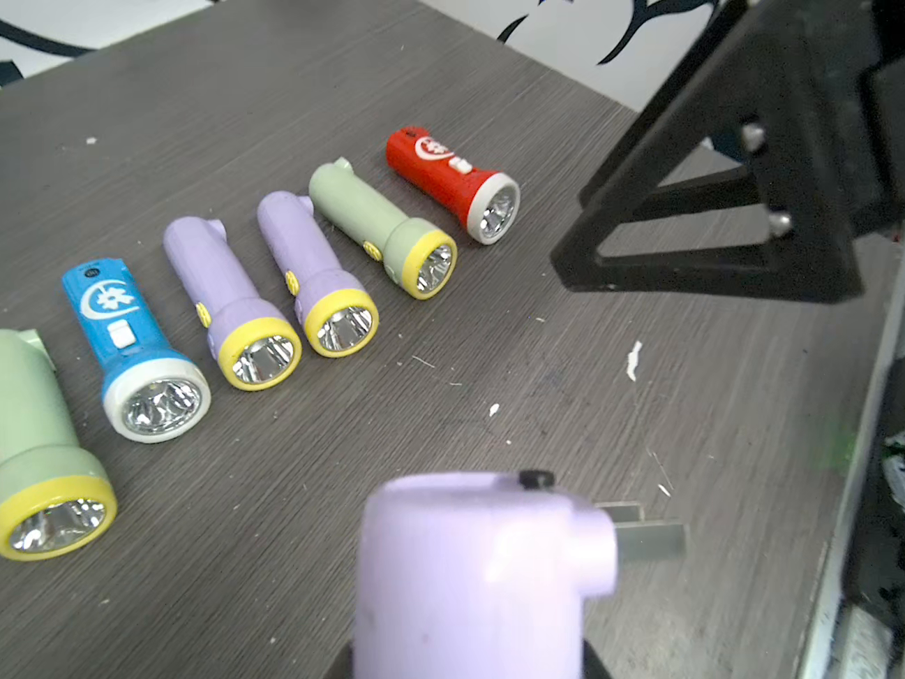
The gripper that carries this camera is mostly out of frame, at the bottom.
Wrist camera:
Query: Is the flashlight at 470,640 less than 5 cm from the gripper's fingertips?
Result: yes
